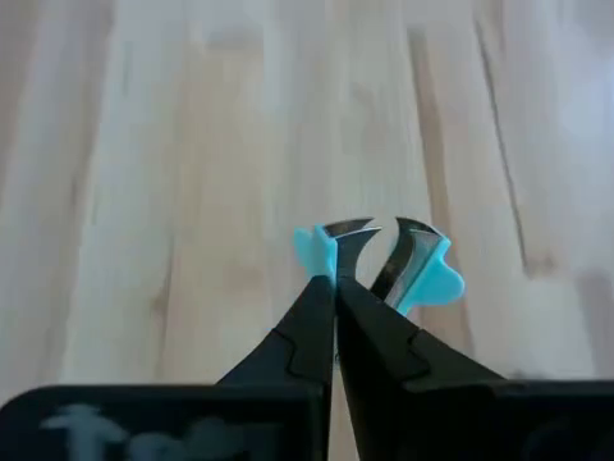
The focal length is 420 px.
<question>Find the distance between the spot at pixel (72, 329) and the camera.</question>
<answer>19.2 cm</answer>
<question>Find the distance between the spot at pixel (482, 33) and the camera.</question>
<answer>25.4 cm</answer>
<question>Find the distance between the spot at pixel (586, 391) and the camera.</question>
<answer>3.6 cm</answer>
<question>Find the distance between the spot at pixel (69, 299) and the camera.</question>
<answer>19.6 cm</answer>
<question>Find the distance between the spot at pixel (201, 350) and the camera.</question>
<answer>19.2 cm</answer>
